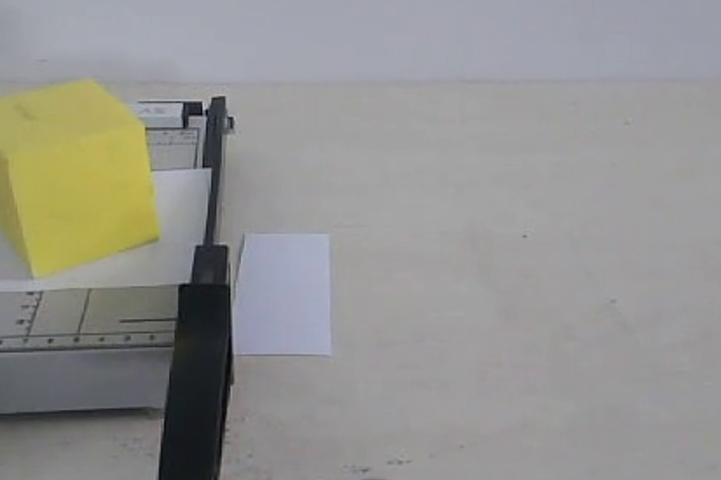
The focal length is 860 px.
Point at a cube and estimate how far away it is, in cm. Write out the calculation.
Location: (61, 150)
Edges: (44, 87), (92, 260)
Span in pixels = √((92 − 44)² + (260 − 87)²) = 180 px
True span ≈ 8.2 cm
Depth = focal length × true span / span in pixels = 860 × 8.2 / 180 = 39.2 cm
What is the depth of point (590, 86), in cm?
67.2
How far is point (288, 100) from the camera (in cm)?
64.1
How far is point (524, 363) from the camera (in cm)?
40.5
